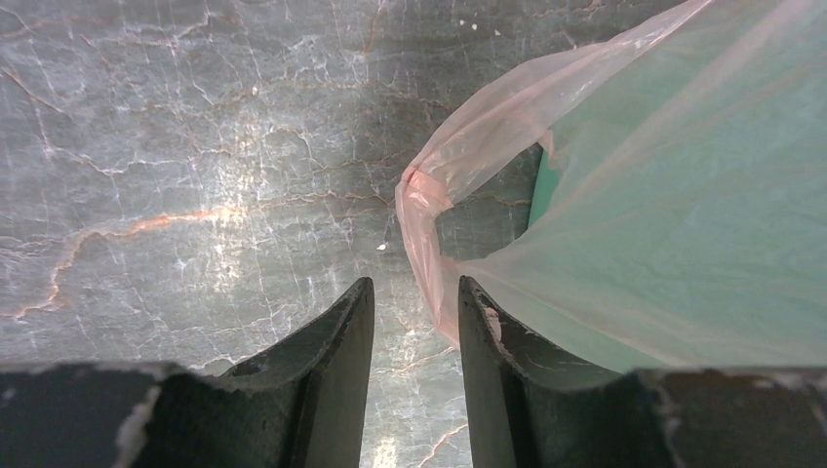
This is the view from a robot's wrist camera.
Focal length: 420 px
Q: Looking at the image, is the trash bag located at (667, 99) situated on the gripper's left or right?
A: right
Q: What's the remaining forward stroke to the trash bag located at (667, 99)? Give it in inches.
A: 5.0in
